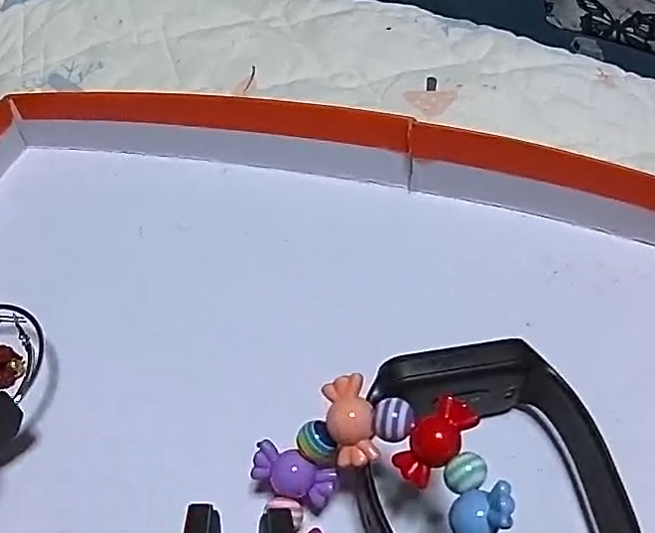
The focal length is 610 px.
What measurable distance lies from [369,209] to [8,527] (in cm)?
16.2

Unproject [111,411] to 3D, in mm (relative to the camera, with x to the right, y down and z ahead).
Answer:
(-63, 42, 166)

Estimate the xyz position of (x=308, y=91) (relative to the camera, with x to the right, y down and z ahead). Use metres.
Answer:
(-0.007, -0.085, 0.288)

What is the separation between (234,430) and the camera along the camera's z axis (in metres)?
0.162

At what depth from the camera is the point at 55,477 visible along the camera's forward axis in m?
0.150

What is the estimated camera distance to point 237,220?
0.222m

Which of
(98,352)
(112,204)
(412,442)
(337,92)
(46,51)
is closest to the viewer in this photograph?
(412,442)

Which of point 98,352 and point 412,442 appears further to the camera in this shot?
point 98,352

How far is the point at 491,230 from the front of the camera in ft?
0.714

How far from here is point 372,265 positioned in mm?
206

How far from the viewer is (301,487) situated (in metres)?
0.136

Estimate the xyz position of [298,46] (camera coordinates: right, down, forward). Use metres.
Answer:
(-0.013, -0.122, 0.321)

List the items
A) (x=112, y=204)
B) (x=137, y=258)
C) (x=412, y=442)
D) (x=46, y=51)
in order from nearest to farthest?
(x=412, y=442) < (x=137, y=258) < (x=112, y=204) < (x=46, y=51)

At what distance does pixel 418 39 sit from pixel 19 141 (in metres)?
0.218

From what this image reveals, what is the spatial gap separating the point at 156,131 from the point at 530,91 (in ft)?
0.605

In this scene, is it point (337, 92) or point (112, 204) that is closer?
point (112, 204)

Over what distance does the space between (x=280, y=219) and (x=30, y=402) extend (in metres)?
0.108

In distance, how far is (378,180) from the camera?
0.769ft

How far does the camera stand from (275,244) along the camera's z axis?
8.37 inches

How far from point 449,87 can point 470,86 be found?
1.2 centimetres

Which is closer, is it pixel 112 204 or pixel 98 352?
pixel 98 352

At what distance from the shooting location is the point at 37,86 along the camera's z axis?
0.980 ft
